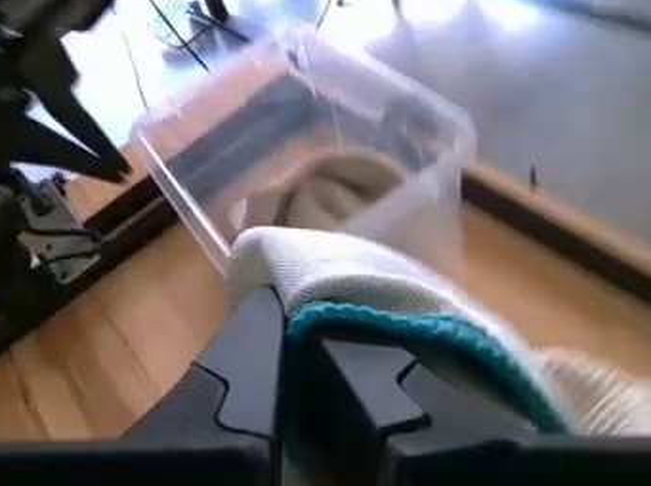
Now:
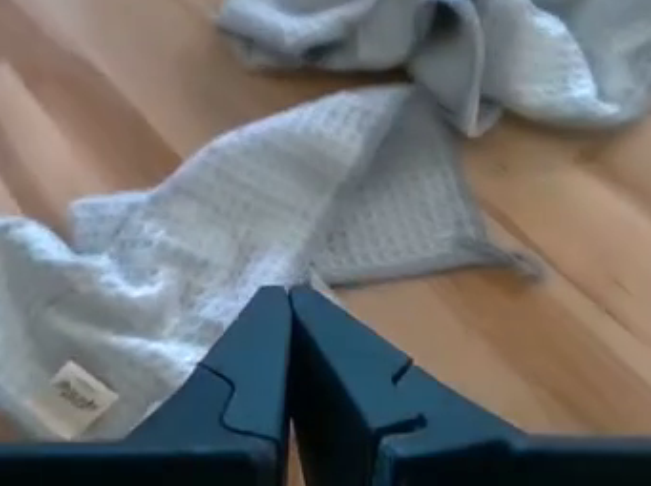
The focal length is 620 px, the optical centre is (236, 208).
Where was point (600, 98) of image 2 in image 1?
out of view
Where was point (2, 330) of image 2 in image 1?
out of view
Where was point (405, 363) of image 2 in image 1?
on the gripper
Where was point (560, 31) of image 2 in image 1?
out of view
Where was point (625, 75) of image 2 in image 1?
out of view
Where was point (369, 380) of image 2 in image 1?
on the gripper
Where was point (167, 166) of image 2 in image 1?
out of view
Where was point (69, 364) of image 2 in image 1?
out of view
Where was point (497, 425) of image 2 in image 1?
on the gripper
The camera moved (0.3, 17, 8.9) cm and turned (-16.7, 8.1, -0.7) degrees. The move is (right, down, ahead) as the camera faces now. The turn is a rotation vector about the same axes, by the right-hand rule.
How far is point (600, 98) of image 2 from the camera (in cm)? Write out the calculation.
Same point in image 1: out of view, so can't triangulate
Estimated depth ≈ 27.8 cm
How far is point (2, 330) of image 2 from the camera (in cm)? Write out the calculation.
Same point in image 1: out of view, so can't triangulate
Estimated depth ≈ 24.1 cm
